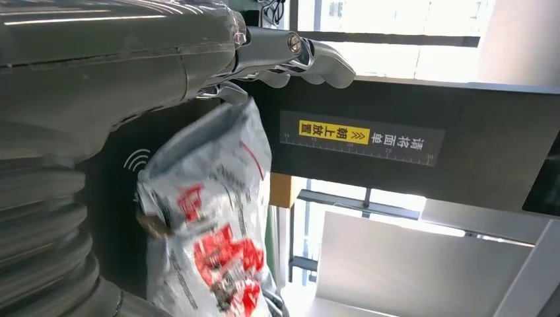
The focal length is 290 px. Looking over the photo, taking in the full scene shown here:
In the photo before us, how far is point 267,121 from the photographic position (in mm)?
368
